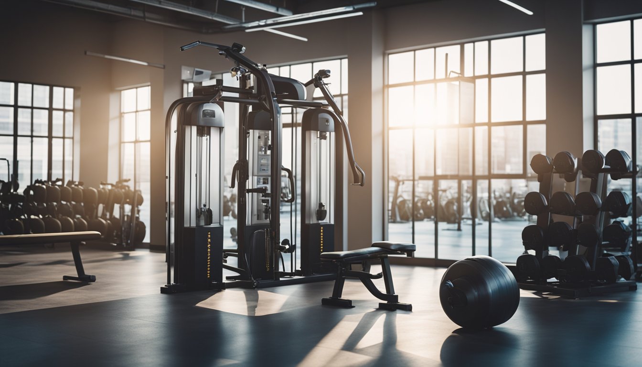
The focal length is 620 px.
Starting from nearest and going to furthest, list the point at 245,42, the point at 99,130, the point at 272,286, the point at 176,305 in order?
1. the point at 176,305
2. the point at 272,286
3. the point at 245,42
4. the point at 99,130

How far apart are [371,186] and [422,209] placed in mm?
891

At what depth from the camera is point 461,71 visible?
9477 mm

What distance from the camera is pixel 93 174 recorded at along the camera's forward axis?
1341cm

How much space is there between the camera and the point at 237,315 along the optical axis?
17.5ft

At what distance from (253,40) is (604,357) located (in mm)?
8858

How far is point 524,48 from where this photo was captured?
29.1ft

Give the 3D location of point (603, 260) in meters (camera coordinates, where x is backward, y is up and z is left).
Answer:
(-6.83, -0.84, -3.10)

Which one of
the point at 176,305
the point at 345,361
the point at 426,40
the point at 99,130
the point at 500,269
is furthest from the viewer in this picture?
the point at 99,130

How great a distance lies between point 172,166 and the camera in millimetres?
6781

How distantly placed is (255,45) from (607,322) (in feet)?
26.4

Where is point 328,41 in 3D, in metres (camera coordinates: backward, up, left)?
(-10.49, 2.39, -0.13)

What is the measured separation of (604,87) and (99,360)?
718 cm

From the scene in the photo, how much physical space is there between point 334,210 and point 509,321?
3068mm

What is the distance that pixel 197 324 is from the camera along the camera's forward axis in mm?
4926

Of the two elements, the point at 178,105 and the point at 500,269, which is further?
the point at 178,105

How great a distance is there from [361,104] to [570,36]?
3.19m

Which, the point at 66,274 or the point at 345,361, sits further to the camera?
the point at 66,274

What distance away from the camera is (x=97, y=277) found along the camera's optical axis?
7875 mm

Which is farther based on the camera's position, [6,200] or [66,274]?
[6,200]

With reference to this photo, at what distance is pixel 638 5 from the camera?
25.9ft

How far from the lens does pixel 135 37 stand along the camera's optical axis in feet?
42.3

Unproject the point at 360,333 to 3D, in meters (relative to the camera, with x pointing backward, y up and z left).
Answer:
(-4.63, -1.11, -0.29)
